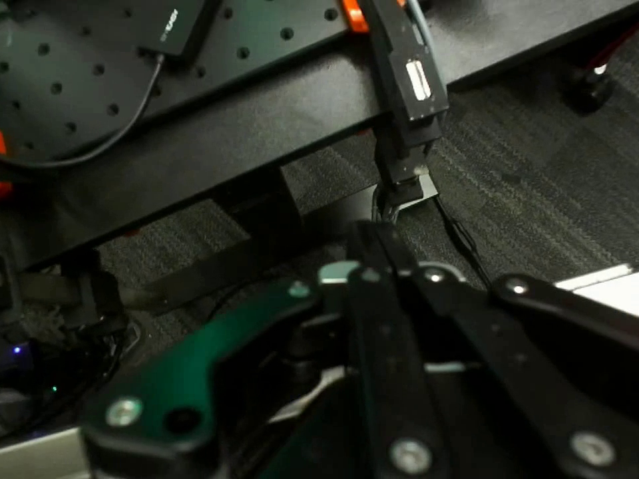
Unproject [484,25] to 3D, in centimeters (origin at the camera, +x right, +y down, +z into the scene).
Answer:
(9.5, -12.4, 28.6)

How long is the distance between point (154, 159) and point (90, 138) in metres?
0.04

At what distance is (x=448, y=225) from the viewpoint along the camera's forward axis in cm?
105.1

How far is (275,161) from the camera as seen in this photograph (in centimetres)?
27.9

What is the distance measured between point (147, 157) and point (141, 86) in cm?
3.9

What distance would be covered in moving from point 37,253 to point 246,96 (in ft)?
0.50

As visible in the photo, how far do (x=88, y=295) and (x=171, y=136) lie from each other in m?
0.11

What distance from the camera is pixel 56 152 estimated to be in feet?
0.87

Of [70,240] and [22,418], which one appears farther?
[22,418]

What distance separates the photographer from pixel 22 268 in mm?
276

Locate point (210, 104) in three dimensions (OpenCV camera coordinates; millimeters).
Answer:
(-64, -79, 283)

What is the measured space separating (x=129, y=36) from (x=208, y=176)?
8.8 centimetres

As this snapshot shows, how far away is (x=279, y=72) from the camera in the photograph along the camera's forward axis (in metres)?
0.28

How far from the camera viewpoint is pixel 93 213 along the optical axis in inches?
10.97

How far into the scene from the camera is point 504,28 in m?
0.28

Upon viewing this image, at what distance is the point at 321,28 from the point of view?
10.58 inches

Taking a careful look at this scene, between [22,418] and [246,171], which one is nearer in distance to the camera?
[246,171]

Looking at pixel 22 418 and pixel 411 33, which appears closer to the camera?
pixel 411 33

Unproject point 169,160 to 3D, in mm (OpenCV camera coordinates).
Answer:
(-87, -46, 280)

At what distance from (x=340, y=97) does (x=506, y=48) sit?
0.10m

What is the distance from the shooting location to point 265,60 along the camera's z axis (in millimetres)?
268
